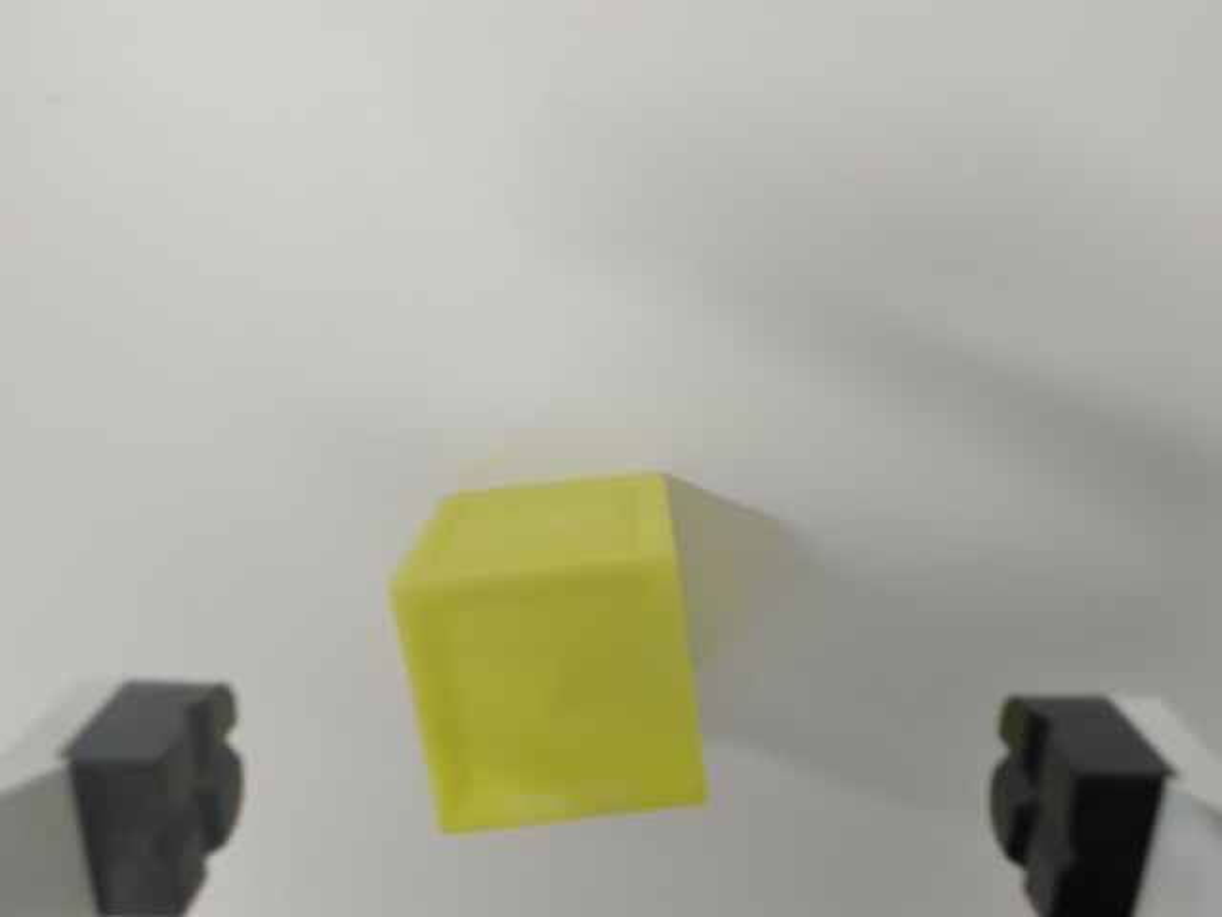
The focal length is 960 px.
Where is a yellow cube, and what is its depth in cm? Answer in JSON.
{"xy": [537, 593], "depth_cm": 17.9}
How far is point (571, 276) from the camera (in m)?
0.21
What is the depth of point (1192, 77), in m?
0.20
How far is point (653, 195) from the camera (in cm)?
21.1
